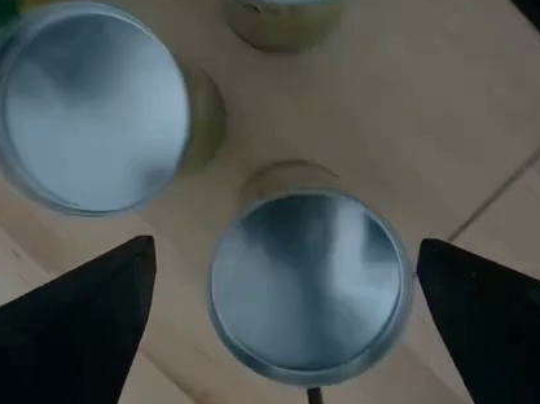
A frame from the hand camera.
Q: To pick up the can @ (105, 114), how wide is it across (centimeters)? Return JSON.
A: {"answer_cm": 6.9}
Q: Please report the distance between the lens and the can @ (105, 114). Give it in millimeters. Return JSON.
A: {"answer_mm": 135}
